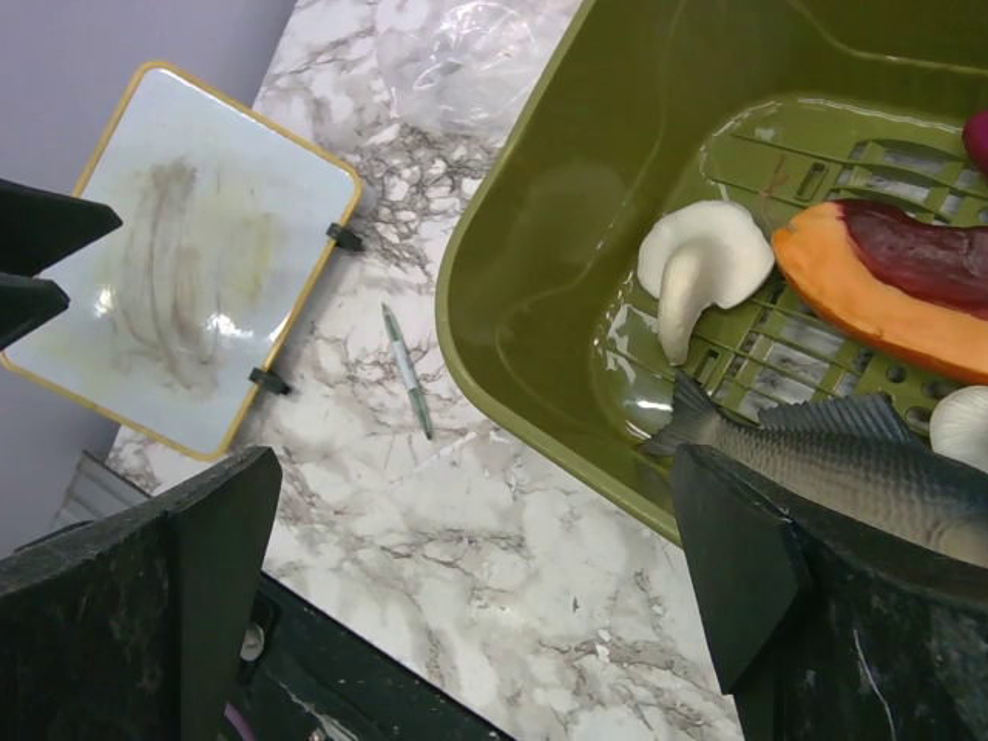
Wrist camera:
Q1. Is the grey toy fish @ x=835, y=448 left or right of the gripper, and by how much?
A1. Around 16.7 cm to the right.

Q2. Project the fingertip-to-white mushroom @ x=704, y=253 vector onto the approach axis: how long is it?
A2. Close to 21.5 cm.

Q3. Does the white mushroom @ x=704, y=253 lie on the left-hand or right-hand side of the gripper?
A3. The answer is right.

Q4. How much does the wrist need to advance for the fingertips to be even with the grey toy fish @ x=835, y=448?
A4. The grey toy fish @ x=835, y=448: 9.6 cm.

